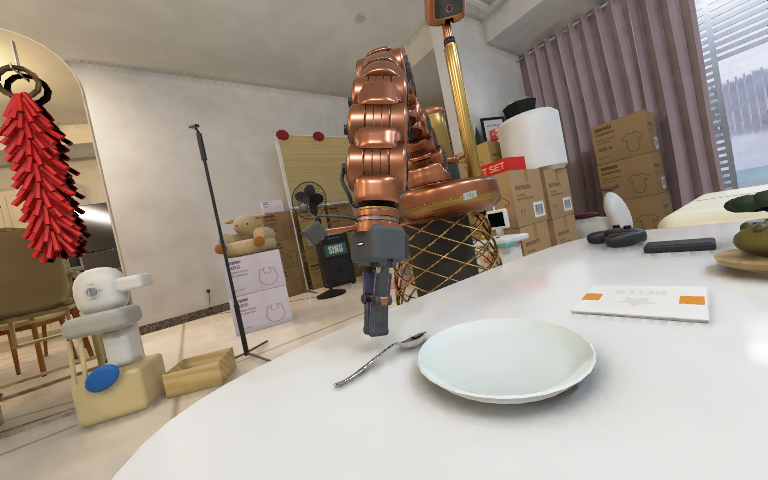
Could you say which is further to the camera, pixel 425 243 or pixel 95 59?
pixel 95 59

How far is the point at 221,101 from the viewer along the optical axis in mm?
3731

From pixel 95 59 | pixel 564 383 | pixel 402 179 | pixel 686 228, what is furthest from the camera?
pixel 95 59

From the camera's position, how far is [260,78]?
3867 millimetres

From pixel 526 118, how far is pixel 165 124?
3964 millimetres

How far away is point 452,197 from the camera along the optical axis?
34.46 inches

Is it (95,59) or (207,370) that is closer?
(207,370)

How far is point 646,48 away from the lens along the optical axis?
3031 millimetres

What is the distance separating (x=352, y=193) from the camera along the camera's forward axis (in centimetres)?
420.0

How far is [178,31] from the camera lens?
285.1 centimetres

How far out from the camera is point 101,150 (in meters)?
3.019

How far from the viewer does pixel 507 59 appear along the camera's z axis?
12.898 feet

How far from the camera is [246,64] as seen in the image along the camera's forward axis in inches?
139.11

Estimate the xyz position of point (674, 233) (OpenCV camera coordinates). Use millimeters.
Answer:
(761, -17, 733)

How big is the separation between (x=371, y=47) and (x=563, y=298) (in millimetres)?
4210

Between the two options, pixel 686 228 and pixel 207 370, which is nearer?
pixel 686 228

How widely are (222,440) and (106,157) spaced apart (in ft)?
13.578

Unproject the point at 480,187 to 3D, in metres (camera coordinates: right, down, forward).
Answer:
(0.305, -0.166, 0.885)

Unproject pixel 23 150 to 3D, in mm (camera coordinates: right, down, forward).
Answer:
(-1727, -429, 1340)

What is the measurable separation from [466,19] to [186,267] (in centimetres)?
455.5

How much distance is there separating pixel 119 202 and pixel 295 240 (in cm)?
188.6

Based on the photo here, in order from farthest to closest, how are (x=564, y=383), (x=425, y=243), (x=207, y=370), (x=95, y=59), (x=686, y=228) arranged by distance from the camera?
(x=95, y=59) → (x=207, y=370) → (x=425, y=243) → (x=686, y=228) → (x=564, y=383)

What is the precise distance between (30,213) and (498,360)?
2131 mm
